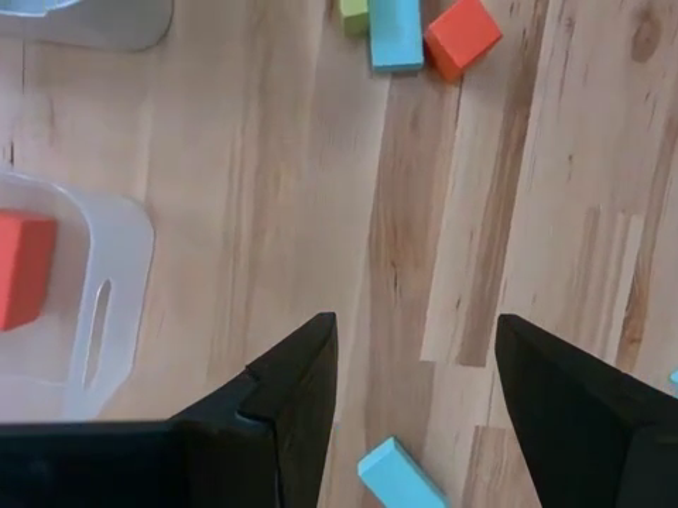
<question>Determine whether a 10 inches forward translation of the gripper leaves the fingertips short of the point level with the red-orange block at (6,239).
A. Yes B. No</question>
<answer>B</answer>
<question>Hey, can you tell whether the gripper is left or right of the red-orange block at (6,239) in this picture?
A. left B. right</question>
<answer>B</answer>
